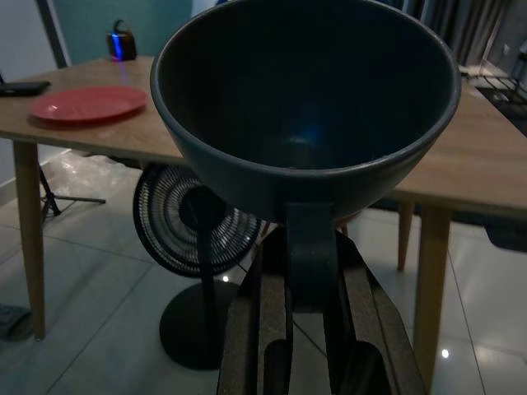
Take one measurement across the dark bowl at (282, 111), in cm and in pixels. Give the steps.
Actual size: about 7.8 cm
Edge pixels: (157, 111), (455, 111)
Size in pixels = 455 - 157 = 298 px
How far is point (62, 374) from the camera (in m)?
0.89
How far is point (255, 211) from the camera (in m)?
0.10
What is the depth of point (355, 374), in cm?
7.0
